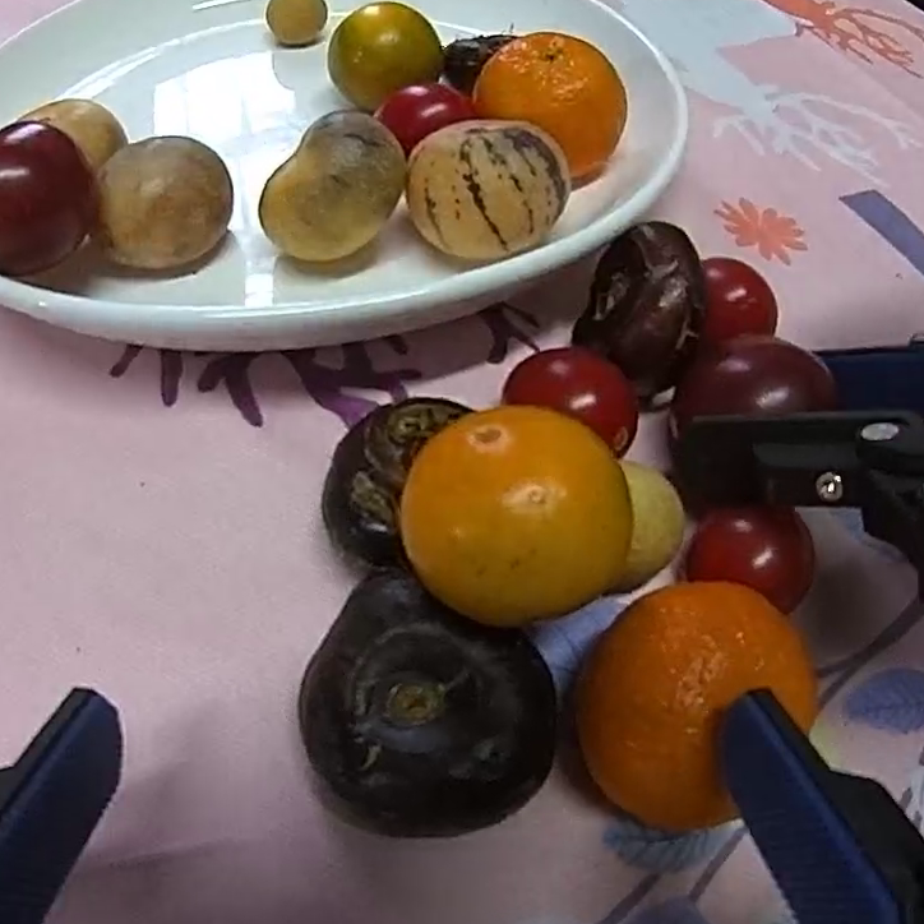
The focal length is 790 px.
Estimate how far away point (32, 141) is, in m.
0.16
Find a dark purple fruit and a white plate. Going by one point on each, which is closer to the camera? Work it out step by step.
Dark purple fruit: pixel (428, 715), depth: about 12.9 cm
White plate: pixel (172, 47), depth: about 28.1 cm
Depths: 12.9 < 28.1
Closer to the camera: dark purple fruit
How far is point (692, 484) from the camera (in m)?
0.16
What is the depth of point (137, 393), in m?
0.19
